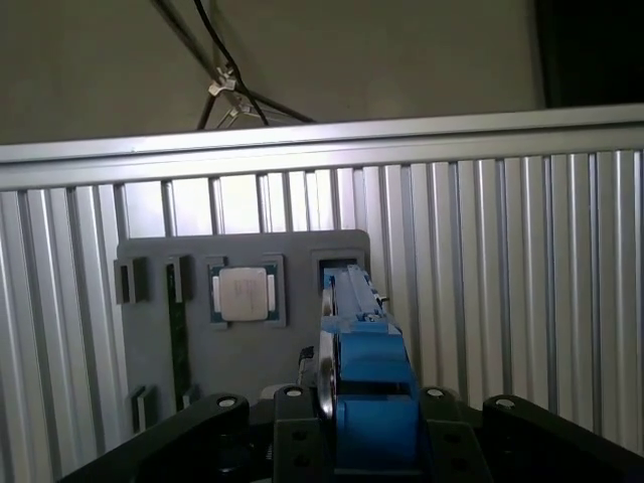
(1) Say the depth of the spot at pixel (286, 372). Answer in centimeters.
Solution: 33.0 cm.
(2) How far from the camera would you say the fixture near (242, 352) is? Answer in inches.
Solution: 13.0 in.
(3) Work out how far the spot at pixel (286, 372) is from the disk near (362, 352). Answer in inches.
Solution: 8.9 in.
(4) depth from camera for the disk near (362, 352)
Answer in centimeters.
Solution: 12.0 cm.
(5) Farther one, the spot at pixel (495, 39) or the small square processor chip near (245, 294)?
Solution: The spot at pixel (495, 39).
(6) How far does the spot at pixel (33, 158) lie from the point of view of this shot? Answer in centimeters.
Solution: 32.7 cm.
